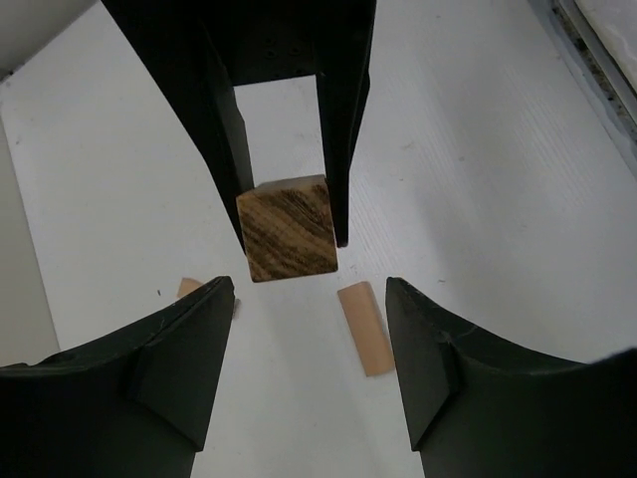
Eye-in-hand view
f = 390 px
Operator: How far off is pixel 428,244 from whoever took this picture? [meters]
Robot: ~0.383 m.
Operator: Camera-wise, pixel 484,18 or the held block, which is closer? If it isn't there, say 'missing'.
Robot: The held block.
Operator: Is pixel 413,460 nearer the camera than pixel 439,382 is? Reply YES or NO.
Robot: NO.
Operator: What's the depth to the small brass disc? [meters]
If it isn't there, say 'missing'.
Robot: missing
